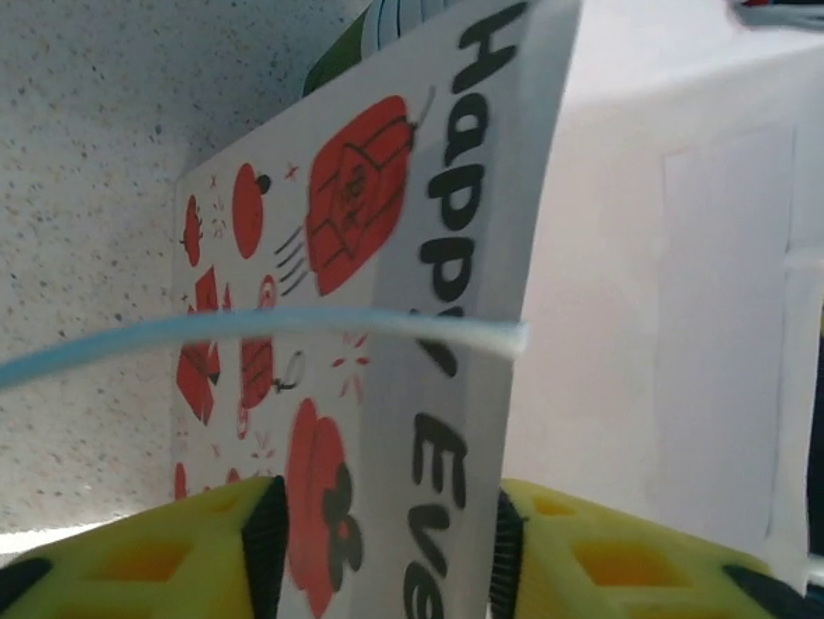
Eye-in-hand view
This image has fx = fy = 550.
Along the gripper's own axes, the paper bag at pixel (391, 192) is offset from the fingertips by 0.0 in right, 1.5 in up and 2.4 in forward.
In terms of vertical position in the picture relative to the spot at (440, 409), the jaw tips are further down.
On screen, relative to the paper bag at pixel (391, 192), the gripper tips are lower.
